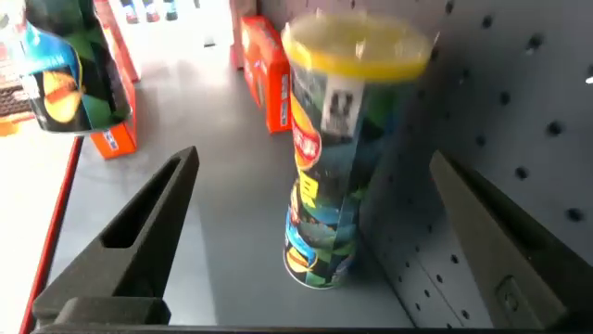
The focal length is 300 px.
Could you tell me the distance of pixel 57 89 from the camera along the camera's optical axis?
0.21 m

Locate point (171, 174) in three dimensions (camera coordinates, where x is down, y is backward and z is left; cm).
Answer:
(0.3, -10.3, 4.2)

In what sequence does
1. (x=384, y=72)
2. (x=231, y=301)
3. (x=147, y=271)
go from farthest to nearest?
(x=231, y=301) > (x=384, y=72) > (x=147, y=271)

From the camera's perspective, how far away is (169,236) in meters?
0.09

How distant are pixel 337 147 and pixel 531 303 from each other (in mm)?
105

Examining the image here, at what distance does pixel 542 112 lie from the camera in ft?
0.41

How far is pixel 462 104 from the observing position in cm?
16.0

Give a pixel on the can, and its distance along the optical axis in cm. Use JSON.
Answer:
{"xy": [338, 149], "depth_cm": 16.1}

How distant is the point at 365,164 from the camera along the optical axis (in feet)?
0.57

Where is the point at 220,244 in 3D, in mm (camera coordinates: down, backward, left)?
(81, -314, 77)

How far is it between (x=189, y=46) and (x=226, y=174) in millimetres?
391

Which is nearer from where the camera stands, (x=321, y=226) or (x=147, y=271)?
(x=147, y=271)

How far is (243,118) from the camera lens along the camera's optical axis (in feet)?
1.51

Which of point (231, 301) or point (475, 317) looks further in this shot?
point (231, 301)

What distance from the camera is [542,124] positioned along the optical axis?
12.5 centimetres

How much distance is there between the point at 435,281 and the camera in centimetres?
21.7

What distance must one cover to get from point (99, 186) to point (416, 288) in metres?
0.36

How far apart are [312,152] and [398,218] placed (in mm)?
117
